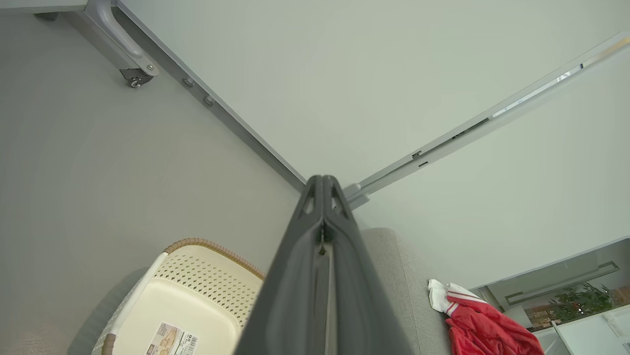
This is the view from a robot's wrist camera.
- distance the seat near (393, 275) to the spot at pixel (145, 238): 22.6 in
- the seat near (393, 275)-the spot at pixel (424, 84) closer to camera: the seat near (393, 275)
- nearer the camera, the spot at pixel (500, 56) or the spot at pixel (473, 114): the spot at pixel (500, 56)
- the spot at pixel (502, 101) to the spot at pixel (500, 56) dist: 5.6 in
